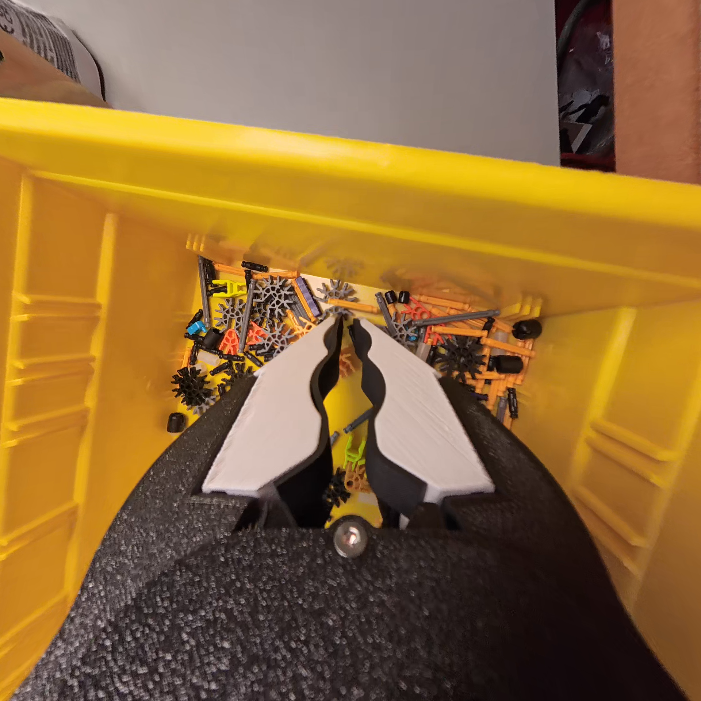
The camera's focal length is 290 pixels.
Looking through the camera, the point at (514, 227) is about 6.2 cm away.
The distance between the lens and the yellow bin at (341, 197) is 6.6 cm.
When the point at (477, 102) and the point at (658, 95) are compared by distance to the camera, the closer is the point at (658, 95).
From the viewpoint of this photo, the point at (15, 221) is 9.3 cm away.
